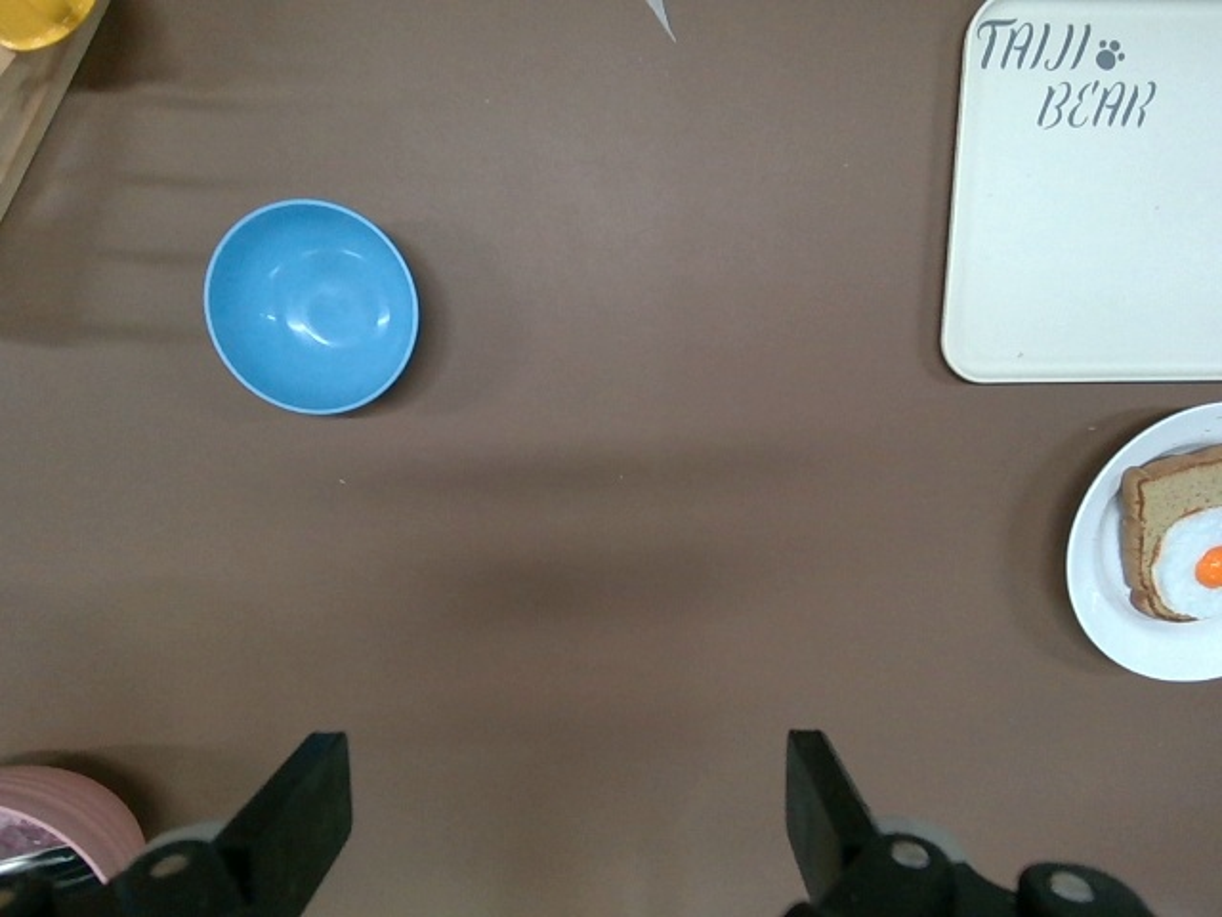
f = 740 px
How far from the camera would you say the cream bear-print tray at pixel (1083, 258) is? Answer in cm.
Close to 53.3 cm.
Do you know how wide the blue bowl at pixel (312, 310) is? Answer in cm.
Probably around 13.1 cm.
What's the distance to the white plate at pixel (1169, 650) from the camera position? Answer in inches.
Looks like 23.0 in.
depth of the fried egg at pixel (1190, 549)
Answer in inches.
About 21.7 in from the camera.
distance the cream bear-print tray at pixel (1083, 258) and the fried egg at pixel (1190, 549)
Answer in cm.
Close to 23.3 cm.
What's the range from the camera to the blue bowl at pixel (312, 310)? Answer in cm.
50.8 cm.
